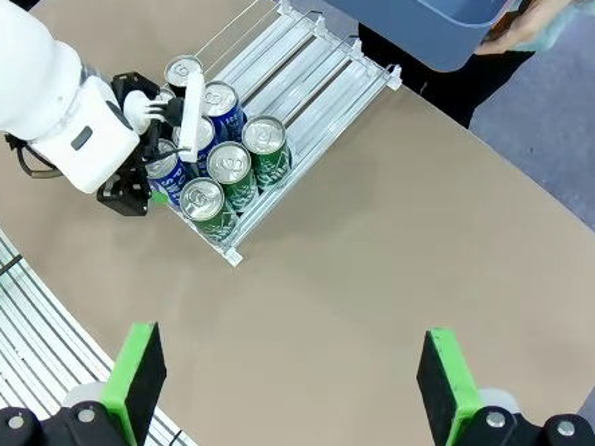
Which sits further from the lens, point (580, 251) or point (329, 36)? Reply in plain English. I think point (329, 36).
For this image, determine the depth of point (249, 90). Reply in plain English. The camera is 72.4 cm from point (249, 90).
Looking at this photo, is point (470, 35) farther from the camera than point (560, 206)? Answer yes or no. no
